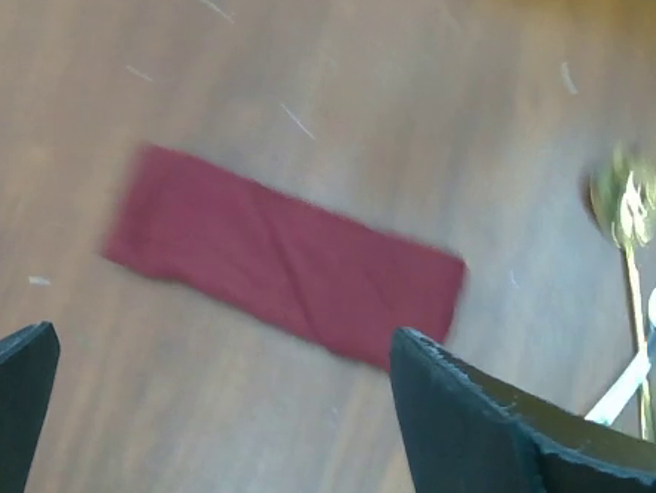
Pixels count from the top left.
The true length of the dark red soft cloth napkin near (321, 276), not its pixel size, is 0.26 m.
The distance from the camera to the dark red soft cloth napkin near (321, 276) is 0.40 m.
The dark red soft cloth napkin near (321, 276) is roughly 0.09 m across.
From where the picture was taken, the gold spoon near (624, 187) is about 0.39 m away.
